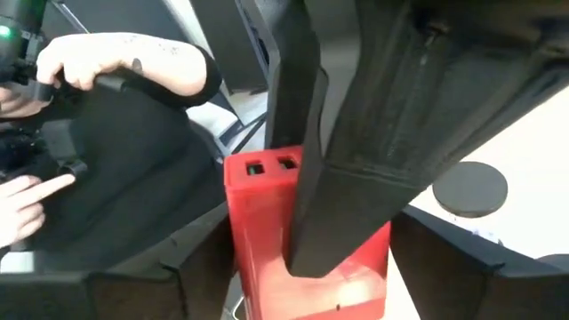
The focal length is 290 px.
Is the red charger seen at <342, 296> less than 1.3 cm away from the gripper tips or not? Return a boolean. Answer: False
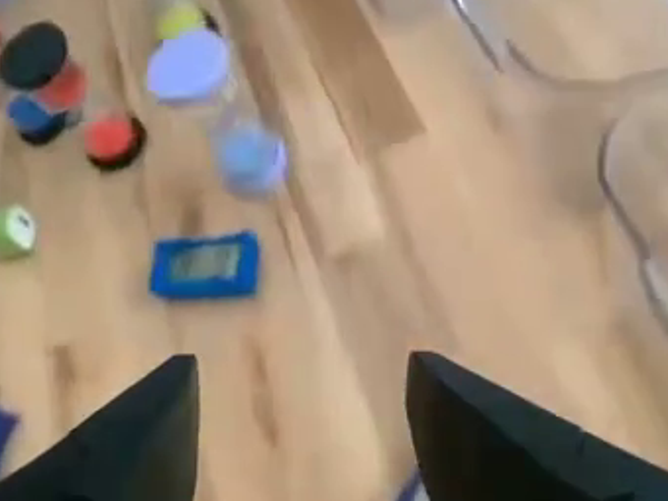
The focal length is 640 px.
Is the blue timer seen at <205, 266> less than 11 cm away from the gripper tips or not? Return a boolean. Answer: False
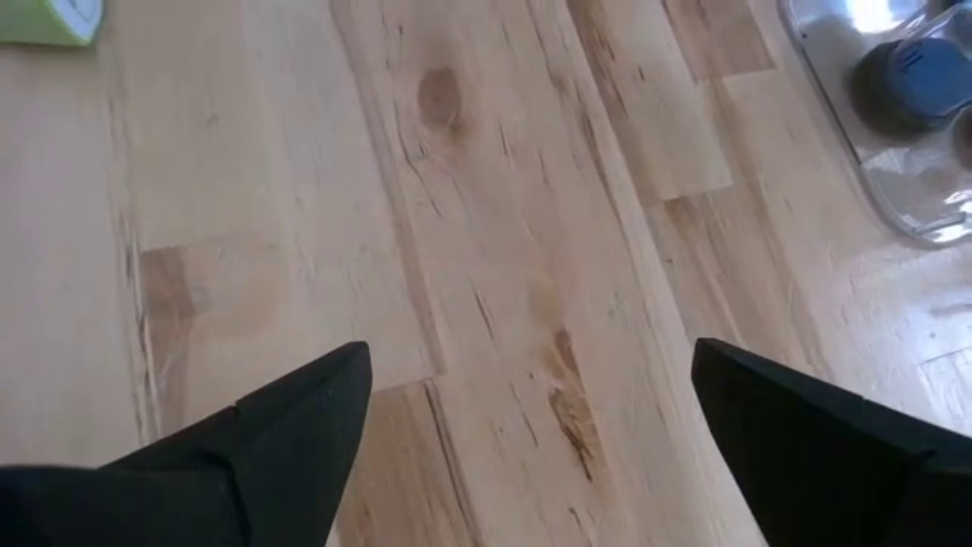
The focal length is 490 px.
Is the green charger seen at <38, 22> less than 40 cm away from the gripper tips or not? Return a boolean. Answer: True
